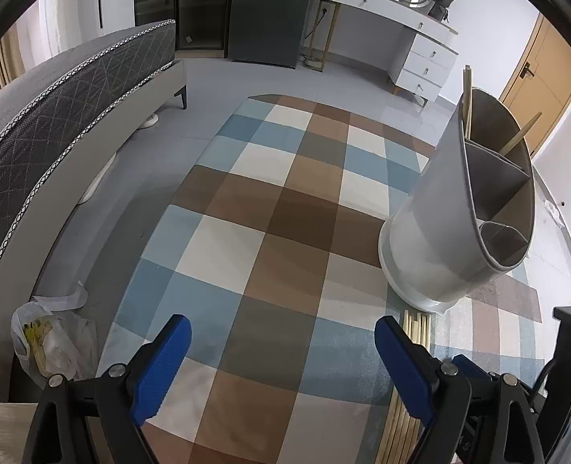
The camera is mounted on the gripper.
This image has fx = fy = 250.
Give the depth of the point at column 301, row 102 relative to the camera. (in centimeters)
39.2 centimeters
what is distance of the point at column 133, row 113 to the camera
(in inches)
23.7 inches
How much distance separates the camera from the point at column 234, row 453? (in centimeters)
12.0 centimeters
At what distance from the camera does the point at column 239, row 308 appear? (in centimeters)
18.5 centimeters
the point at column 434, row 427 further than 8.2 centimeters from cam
no
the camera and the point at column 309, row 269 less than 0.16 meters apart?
no
